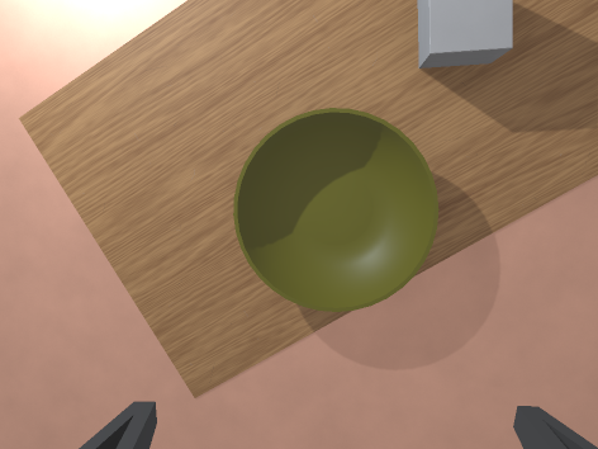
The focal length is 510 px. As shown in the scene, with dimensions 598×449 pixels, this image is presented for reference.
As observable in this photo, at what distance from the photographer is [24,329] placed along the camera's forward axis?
447 mm

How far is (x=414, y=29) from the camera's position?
385mm

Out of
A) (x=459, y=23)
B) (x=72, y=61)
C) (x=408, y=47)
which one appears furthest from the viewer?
(x=72, y=61)

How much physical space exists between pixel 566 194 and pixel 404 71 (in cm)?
15.6

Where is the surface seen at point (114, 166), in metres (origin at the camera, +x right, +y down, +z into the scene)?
(-0.154, -0.048, 0.420)

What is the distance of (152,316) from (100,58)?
0.715 ft

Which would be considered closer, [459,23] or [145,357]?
[459,23]

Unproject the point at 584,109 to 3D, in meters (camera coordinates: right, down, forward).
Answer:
(0.214, -0.086, 0.380)

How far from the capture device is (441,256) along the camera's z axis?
0.40 meters

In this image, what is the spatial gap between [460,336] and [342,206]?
0.470ft

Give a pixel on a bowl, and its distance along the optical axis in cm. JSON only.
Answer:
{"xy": [336, 209], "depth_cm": 40.3}

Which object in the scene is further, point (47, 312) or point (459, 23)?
point (47, 312)

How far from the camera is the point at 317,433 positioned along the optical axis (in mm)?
433

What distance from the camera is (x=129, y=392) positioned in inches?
17.50

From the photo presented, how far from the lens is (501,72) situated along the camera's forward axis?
383 millimetres

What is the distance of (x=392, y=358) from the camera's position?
0.42m

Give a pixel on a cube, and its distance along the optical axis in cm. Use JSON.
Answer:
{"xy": [464, 22], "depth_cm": 33.1}

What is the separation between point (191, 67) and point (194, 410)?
11.41 inches

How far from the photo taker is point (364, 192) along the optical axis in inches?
15.71
